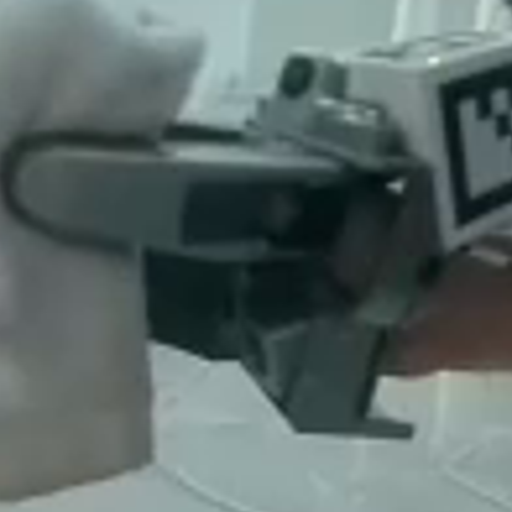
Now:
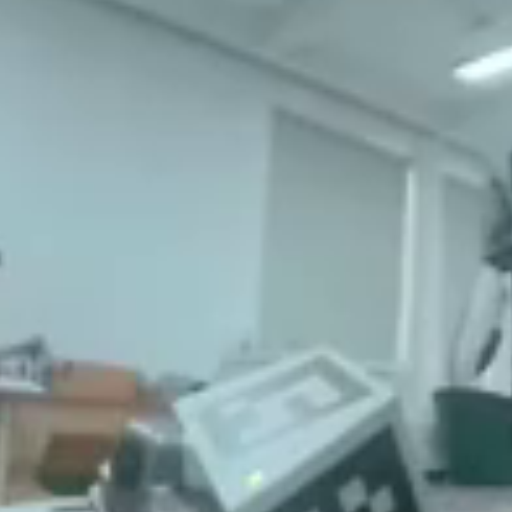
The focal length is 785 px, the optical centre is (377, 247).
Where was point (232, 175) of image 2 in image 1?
out of view
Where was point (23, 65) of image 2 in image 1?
out of view
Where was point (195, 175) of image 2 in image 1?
out of view
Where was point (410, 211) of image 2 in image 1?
out of view
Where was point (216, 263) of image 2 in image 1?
out of view
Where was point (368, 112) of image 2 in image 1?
out of view
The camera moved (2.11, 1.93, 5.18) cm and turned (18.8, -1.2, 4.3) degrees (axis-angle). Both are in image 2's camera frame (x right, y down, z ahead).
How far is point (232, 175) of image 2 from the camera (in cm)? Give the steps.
In image 1: out of view, so can't triangulate
Estimated depth ~ 495.4 cm
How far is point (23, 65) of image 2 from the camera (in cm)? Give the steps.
In image 1: out of view, so can't triangulate
Estimated depth ~ 399.5 cm
